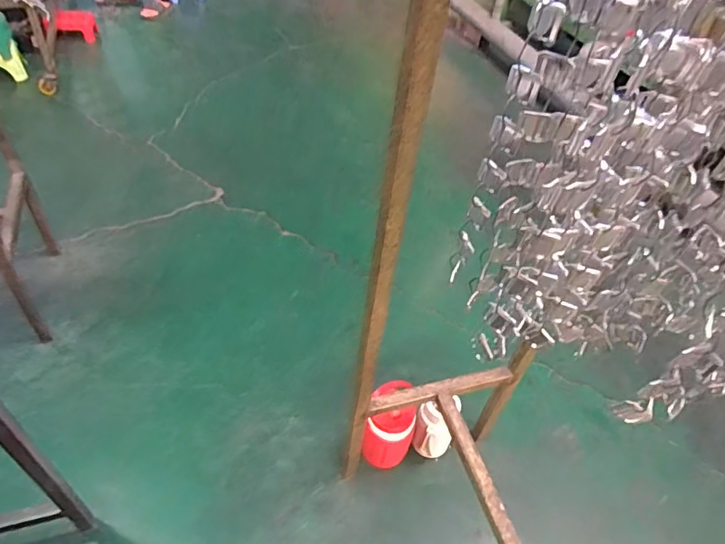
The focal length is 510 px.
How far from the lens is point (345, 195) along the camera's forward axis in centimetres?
210.5

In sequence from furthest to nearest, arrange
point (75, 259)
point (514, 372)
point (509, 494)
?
point (75, 259) → point (509, 494) → point (514, 372)

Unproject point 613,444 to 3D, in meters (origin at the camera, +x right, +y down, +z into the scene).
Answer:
(0.688, 0.475, 1.419)

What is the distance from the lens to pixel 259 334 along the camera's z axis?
160.0cm

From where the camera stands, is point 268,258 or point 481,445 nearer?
point 481,445

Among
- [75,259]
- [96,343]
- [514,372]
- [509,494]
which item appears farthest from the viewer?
[75,259]

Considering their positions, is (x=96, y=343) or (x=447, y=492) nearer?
(x=447, y=492)

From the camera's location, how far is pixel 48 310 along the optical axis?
152.6 centimetres

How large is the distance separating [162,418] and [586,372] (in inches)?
46.19

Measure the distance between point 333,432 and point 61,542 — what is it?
651 millimetres

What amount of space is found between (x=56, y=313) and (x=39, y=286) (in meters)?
0.094

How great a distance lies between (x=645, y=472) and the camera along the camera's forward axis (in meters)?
1.385

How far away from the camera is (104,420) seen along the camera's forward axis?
1271 mm

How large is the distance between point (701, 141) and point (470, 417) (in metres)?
1.077

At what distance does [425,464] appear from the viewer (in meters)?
1.319

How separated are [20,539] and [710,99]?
4.434ft

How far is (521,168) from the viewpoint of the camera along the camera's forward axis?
1.758 ft

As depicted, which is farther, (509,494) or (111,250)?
(111,250)

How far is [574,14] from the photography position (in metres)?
0.431

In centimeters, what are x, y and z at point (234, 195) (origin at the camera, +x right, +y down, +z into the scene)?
(-54.3, -32.0, 216.8)

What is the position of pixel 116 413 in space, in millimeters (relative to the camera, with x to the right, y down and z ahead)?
(-630, 361, 1290)

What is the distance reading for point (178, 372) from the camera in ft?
4.628

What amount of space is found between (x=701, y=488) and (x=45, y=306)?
192.3 cm
